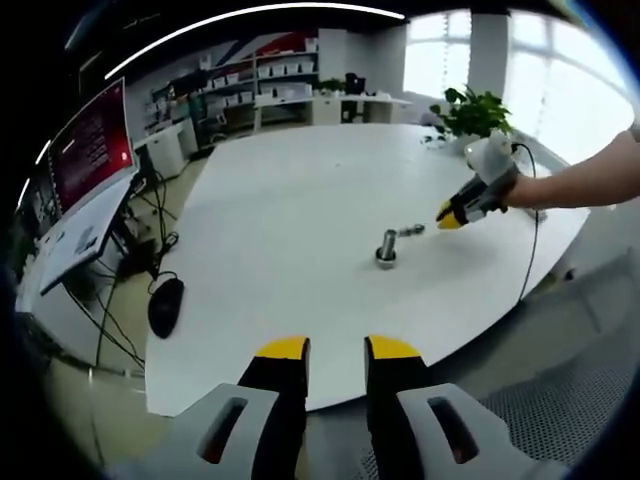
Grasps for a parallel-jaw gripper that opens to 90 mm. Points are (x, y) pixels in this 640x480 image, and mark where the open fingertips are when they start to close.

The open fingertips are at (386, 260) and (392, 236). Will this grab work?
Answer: Yes

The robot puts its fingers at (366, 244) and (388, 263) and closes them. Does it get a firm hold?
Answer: No

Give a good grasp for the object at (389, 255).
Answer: [[375, 245], [399, 250]]

